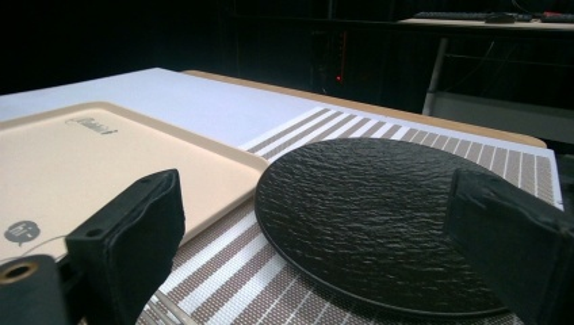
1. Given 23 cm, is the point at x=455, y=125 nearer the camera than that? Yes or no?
No.
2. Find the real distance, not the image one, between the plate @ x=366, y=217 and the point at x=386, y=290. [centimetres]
7.4
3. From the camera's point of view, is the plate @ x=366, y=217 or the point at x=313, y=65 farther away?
point at x=313, y=65
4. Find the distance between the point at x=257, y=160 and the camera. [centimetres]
29.8
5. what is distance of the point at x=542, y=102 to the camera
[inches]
56.3
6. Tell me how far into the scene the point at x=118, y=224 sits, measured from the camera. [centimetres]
6.4
